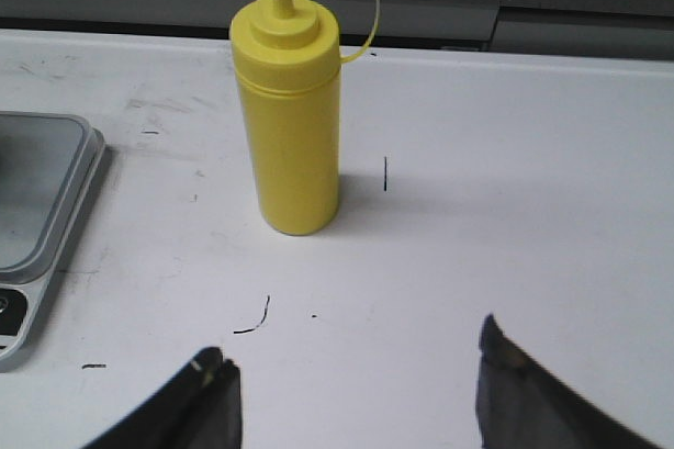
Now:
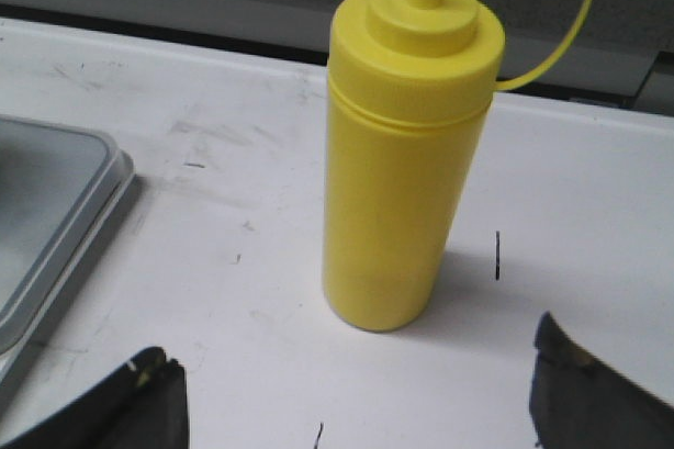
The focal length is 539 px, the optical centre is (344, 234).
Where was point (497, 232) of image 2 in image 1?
[385, 157]
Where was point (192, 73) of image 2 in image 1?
[135, 57]
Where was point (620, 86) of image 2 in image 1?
[475, 34]
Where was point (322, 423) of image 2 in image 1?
[268, 295]
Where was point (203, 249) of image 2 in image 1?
[168, 195]
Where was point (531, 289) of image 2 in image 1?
[409, 194]
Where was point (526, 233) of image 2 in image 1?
[405, 155]
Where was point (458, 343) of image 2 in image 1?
[358, 236]
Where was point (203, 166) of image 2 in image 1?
[157, 132]
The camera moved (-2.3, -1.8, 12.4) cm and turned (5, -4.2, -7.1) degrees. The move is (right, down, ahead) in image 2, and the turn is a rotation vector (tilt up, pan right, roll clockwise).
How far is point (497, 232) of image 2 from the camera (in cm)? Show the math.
In image 1: (385, 157)
Lens distortion: small
With the camera's turn undone = (385, 157) rotated by (-5, 4.2, 7.1) degrees = (431, 212)
Disparity in x = 431 − 497 = -66 px
Pixels from centre = 431 − 344 = 87 px
Depth = (focal length × move right − pixels from centre × move ahead) / disparity = (539 × (-2.3) − 87 × 12.4) / (-66) = (-1239.7 − 1078.8) / (-66) = -2318.5 / (-66) = 35.1 cm
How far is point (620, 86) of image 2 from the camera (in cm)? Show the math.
In image 1: (475, 34)
Lens distortion: small
With the camera's turn undone = (475, 34) rotated by (-5, 4.2, 7.1) degrees = (534, 102)
Disparity in x = 534 − 620 = -86 px
Pixels from centre = 534 − 344 = 190 px
Depth = (focal length × move right − pixels from centre × move ahead) / disparity = (539 × (-2.3) − 190 × 12.4) / (-86) = (-1239.7 − 2356) / (-86) = -3595.7 / (-86) = 41.8 cm
